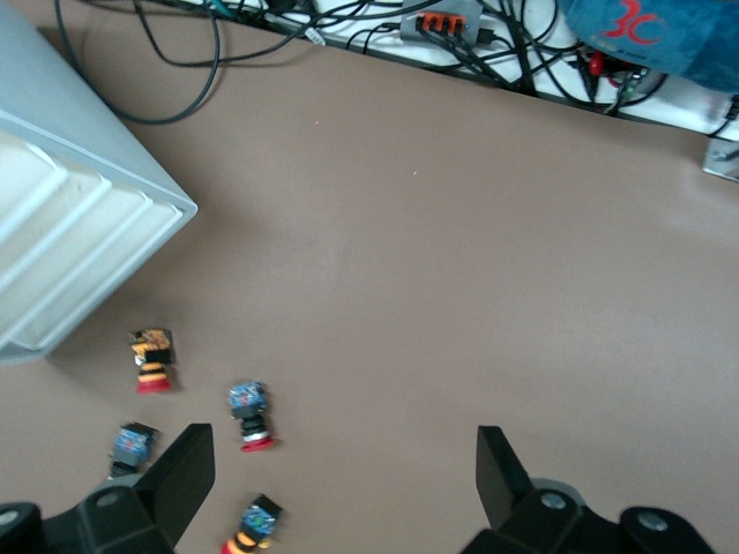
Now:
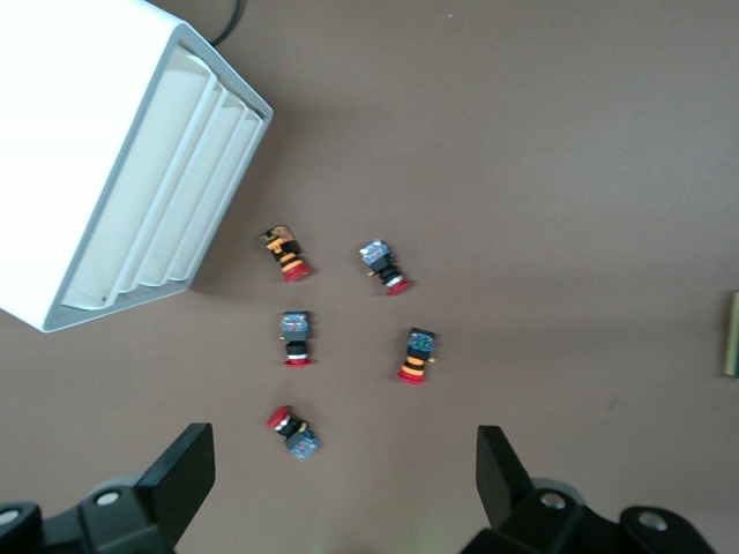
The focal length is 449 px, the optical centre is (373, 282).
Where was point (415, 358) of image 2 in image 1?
[246, 536]
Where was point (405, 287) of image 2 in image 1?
[266, 447]
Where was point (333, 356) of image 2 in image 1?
hidden
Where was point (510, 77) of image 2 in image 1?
[459, 256]
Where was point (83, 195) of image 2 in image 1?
out of view
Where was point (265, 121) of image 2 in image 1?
[184, 214]
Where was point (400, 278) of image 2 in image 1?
[263, 435]
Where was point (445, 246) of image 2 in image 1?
[329, 414]
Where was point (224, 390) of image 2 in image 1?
[33, 486]
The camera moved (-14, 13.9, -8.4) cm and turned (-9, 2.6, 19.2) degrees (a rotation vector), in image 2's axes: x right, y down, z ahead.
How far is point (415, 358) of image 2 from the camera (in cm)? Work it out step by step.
Match in image 1: (246, 536)
Lens distortion: small
Without the rotation = (246, 536) rotated by (9, -2.6, -19.2) degrees = (309, 481)
Disparity in y = 481 - 358 = 123 px
Pixels from centre = 481 - 282 = 199 px
Depth = (focal length * move down - pixels from centre * move ahead) / disparity = (449 * 13.9 - 199 * (-8.4)) / 123 = (6241.1 - (-1671.6)) / 123 = 7912.7 / 123 = 64.3 cm
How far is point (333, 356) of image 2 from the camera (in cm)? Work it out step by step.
Match in image 1: hidden, so can't triangulate
Depth: about 66.8 cm
